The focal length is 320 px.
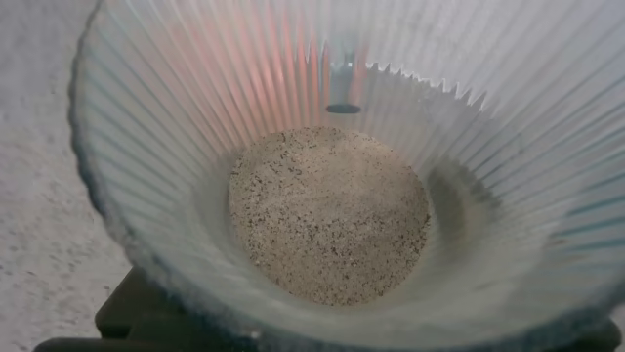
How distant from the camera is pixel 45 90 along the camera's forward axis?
0.257 metres

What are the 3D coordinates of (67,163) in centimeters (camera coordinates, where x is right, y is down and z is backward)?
(-19.1, -1.2, -24.7)

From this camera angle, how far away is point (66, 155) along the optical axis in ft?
0.815

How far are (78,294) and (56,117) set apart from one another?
0.141 metres

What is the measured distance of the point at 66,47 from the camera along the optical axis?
27.1 cm

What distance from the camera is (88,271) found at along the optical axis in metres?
0.231

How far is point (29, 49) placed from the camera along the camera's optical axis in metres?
0.262

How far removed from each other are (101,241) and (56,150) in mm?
81

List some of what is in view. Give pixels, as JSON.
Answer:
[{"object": "powder", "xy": [326, 211]}, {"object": "cup", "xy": [343, 176]}]

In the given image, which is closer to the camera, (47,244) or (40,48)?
(47,244)

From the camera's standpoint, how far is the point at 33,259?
0.223 metres

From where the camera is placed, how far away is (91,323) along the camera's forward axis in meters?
0.223

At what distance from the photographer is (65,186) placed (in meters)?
0.242

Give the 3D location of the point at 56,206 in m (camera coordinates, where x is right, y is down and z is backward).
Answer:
(-0.191, 0.020, -0.236)

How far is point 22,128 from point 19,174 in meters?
0.037

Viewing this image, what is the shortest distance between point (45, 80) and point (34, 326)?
0.621ft

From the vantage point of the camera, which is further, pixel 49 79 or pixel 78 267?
pixel 49 79
